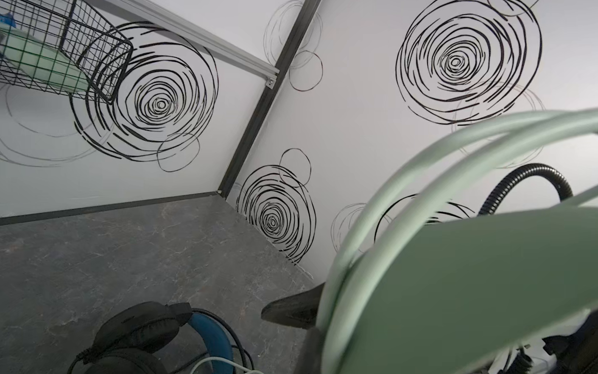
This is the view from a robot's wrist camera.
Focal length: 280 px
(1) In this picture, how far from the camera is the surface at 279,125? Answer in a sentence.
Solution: The camera is separated from the surface at 279,125 by 36.7 in.
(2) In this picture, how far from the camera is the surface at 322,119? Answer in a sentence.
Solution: The camera is separated from the surface at 322,119 by 33.6 in.
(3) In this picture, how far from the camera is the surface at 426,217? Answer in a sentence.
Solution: The camera is separated from the surface at 426,217 by 2.6 in.
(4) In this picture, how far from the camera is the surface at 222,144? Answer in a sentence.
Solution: The camera is separated from the surface at 222,144 by 36.4 in.
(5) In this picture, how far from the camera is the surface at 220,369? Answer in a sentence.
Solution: The camera is separated from the surface at 220,369 by 19.3 in.
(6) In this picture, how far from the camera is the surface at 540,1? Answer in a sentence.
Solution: The camera is separated from the surface at 540,1 by 22.4 in.
